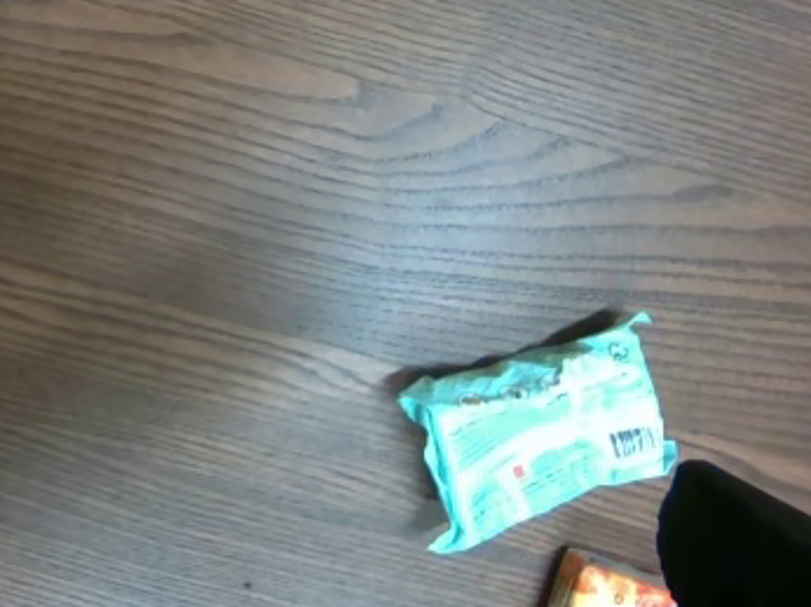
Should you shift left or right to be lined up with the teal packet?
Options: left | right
right
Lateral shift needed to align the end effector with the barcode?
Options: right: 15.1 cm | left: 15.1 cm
right: 15.1 cm
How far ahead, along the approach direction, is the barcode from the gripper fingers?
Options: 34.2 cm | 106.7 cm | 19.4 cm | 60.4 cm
19.4 cm
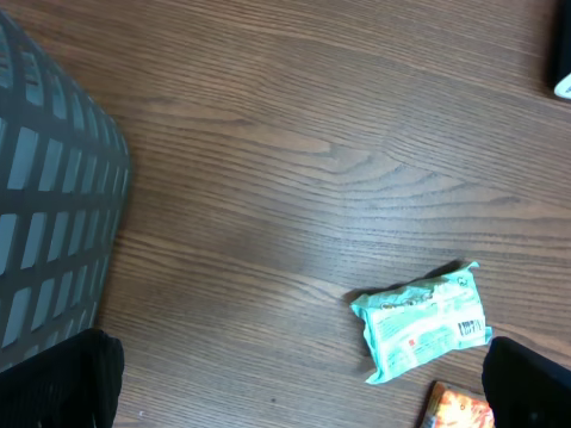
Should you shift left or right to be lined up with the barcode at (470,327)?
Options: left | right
right
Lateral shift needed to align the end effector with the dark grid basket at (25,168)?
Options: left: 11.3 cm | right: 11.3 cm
left: 11.3 cm
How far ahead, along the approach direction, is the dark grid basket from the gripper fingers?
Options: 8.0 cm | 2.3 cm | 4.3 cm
8.0 cm
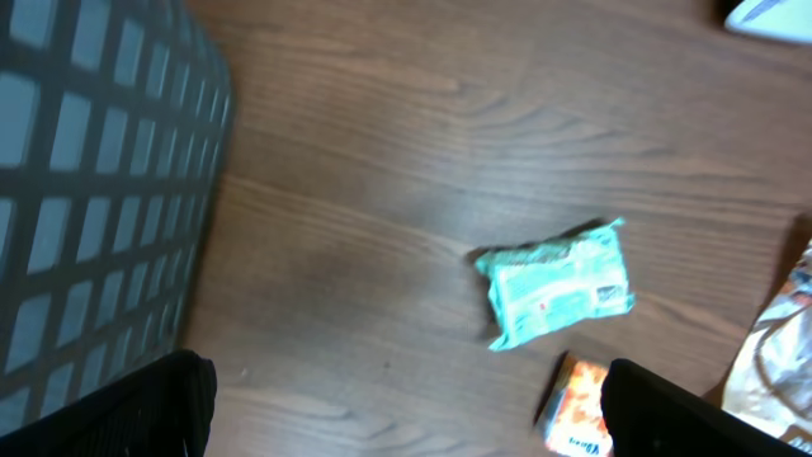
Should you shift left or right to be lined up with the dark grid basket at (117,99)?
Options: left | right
left
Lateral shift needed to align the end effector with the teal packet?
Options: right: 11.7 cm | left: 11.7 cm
right: 11.7 cm
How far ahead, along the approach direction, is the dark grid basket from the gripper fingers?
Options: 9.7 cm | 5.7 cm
9.7 cm
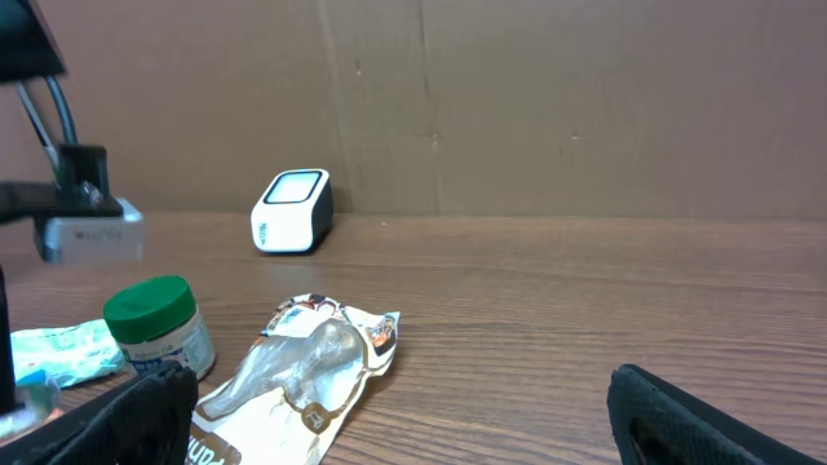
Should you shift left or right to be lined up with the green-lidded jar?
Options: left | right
left
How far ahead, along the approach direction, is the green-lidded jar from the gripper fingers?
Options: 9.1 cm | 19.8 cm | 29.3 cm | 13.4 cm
19.8 cm
